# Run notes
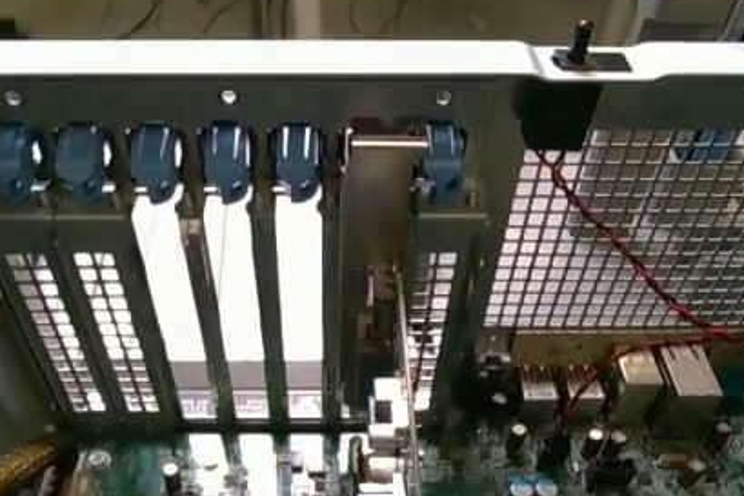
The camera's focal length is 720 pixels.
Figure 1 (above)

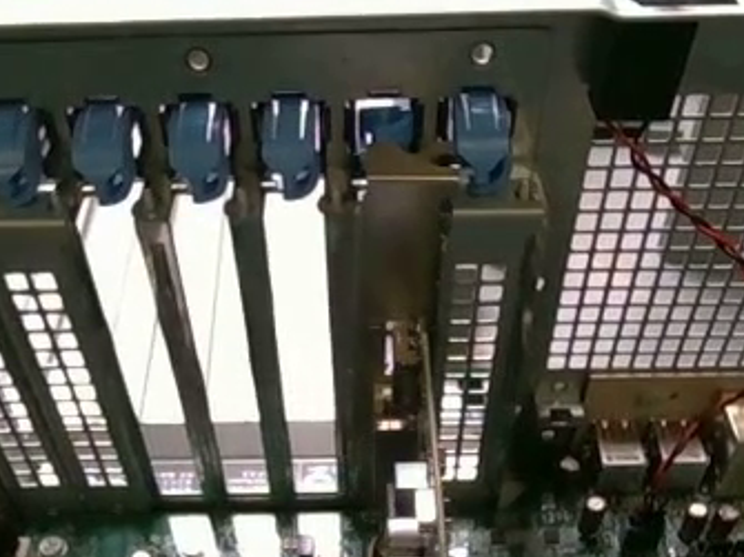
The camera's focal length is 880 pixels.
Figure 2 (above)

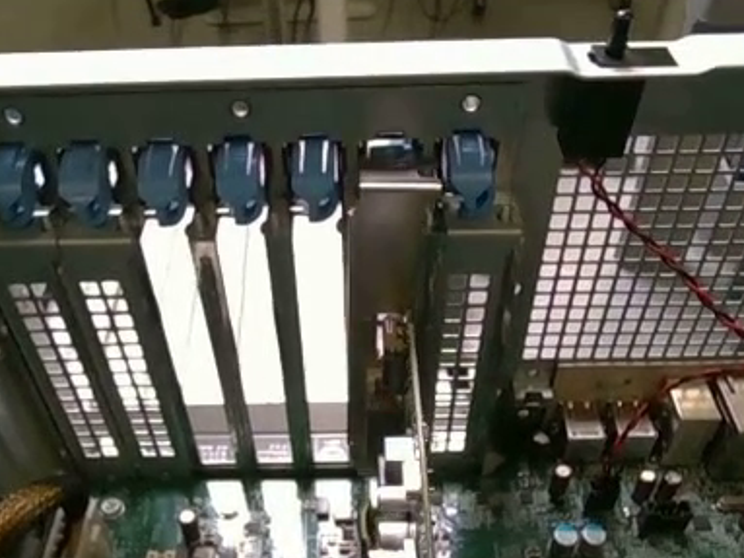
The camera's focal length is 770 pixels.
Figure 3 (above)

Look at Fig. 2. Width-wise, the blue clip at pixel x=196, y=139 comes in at thirteen millimetres.
